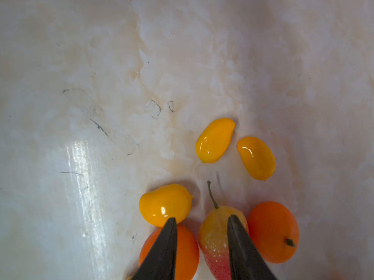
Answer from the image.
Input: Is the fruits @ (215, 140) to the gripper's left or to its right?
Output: right
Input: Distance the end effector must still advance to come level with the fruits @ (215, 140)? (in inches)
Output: About 2.0 in.
